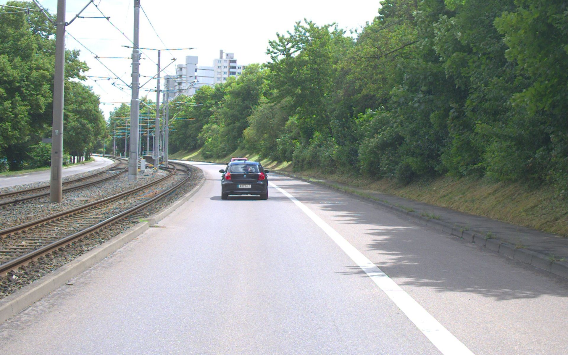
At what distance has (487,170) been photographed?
30.9 metres

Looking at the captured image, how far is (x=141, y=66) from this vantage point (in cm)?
5921

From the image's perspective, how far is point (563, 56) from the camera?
20966 millimetres

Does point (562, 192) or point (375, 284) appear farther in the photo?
point (562, 192)

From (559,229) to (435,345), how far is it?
11.9 metres

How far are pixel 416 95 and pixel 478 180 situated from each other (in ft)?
25.2

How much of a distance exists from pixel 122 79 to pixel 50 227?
3674 cm

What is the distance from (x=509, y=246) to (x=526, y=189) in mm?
8451

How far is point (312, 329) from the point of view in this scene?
362 inches

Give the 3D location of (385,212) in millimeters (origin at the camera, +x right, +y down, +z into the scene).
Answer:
(3105, 1142, 30293)

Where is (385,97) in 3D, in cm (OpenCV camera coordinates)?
(531, -389, 5212)

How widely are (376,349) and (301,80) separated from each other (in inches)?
2404

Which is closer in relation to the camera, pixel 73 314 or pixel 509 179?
pixel 73 314

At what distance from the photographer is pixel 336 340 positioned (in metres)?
8.69

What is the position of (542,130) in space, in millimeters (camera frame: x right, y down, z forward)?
(6134, -1007, 23896)

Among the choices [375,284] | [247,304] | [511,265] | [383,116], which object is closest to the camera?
[247,304]

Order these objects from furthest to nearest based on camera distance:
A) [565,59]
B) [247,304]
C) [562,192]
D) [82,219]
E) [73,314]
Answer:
1. [82,219]
2. [562,192]
3. [565,59]
4. [247,304]
5. [73,314]

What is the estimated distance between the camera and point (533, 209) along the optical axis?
22.5 metres

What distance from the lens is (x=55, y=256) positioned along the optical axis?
53.0 ft

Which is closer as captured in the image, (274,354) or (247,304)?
(274,354)

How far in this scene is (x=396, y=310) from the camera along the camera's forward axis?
1037cm

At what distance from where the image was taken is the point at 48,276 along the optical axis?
1268 cm

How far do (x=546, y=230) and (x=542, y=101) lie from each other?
274 centimetres
